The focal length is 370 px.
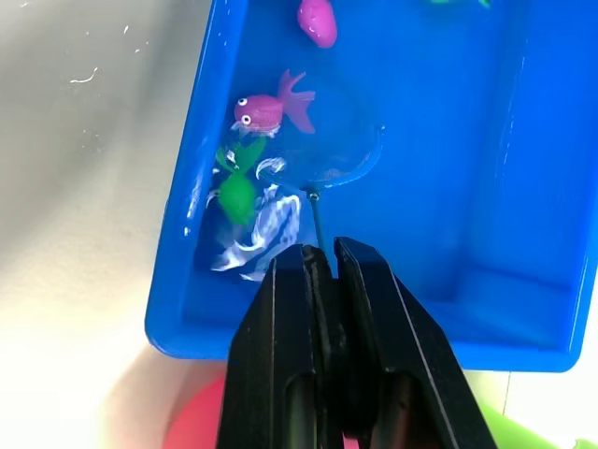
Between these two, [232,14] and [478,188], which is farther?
[478,188]

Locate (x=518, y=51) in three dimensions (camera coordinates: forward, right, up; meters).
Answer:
(0.228, 0.137, 0.106)

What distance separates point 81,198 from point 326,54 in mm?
142

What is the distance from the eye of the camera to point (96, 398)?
18.4 cm

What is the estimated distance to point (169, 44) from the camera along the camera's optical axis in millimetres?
181

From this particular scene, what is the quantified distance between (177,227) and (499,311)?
19.2 centimetres

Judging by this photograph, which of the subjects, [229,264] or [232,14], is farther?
[229,264]

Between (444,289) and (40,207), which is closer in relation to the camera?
(40,207)

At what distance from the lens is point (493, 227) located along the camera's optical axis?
0.738 feet

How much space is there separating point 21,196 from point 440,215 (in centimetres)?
22.5

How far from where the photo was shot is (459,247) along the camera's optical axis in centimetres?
23.5

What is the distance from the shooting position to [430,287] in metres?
0.23

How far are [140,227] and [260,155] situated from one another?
0.07 m

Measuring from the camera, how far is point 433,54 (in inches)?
8.49

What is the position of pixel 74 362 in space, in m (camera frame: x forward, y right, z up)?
(0.180, -0.111, -0.070)

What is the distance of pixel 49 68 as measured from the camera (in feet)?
0.54

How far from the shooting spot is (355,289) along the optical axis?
6.9 centimetres

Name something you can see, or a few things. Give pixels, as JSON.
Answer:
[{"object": "net", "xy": [344, 159]}]
